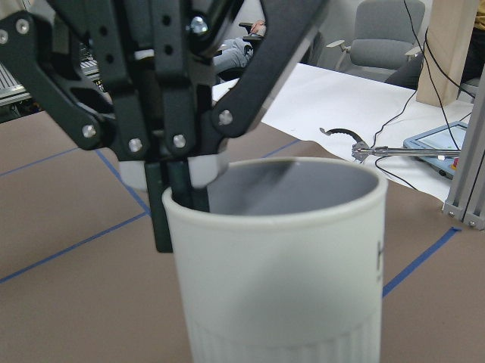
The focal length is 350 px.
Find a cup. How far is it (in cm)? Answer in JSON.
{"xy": [280, 266], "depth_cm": 10.9}
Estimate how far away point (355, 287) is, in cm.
12.0
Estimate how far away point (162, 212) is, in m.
0.150
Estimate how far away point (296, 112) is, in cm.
122.8
